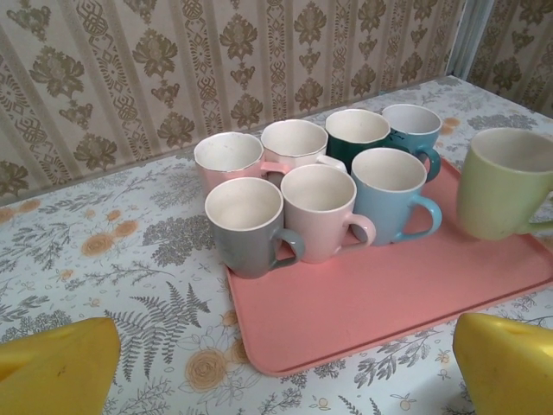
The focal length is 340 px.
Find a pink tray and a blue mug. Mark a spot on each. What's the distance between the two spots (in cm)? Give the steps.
Pink tray: at (364, 311), depth ≈ 36.5 cm
Blue mug: at (385, 194), depth ≈ 35.0 cm
Gap in the image plane ≈ 12.7 cm
Depth gap = 36.5 − 35.0 = 1.5 cm
Distance = √(gap in the image plane² + depth gap²) = √(12.7² + 1.5²) = 12.8 cm
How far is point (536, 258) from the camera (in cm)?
40.8
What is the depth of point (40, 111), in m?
0.501
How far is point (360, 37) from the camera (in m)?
0.680
